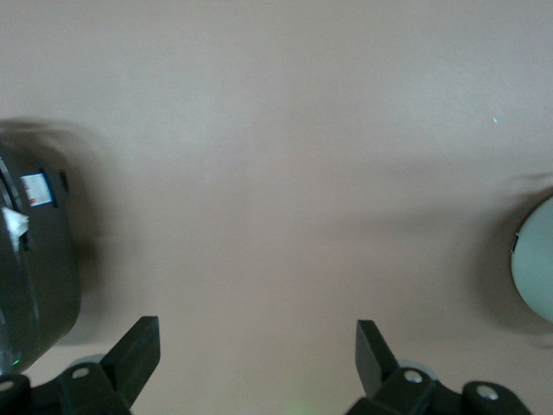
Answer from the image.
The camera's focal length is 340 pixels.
Point (144, 20) lies at roughly 21 inches from the camera.
The range from the camera to point (406, 352) is 24 inches.
Measured from the camera, point (409, 181) is 22 inches away.
Judging by eye, point (484, 295) is 23 inches from the camera.
